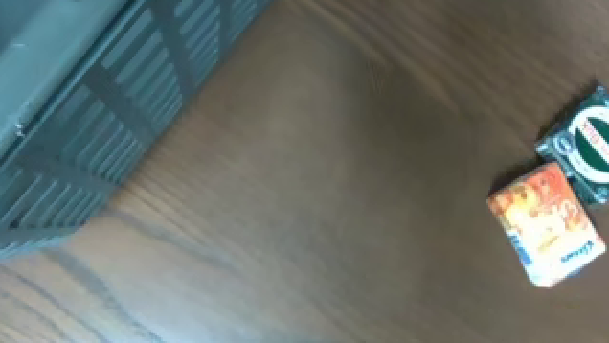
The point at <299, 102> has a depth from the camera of 457 millimetres.
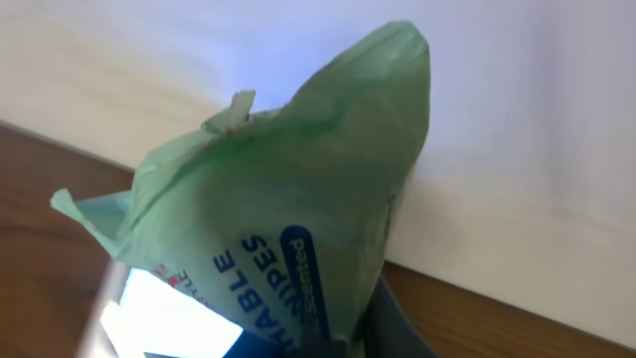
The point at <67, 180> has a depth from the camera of 261 millimetres.
